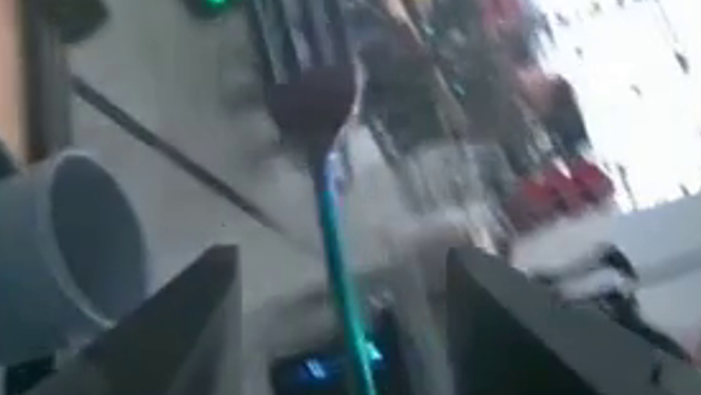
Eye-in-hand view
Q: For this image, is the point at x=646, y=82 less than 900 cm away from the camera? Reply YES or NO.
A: YES
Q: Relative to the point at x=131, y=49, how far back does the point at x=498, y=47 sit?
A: 119 cm
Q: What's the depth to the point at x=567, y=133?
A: 390 cm
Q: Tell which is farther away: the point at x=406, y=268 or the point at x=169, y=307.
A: the point at x=406, y=268
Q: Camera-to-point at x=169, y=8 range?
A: 320 cm
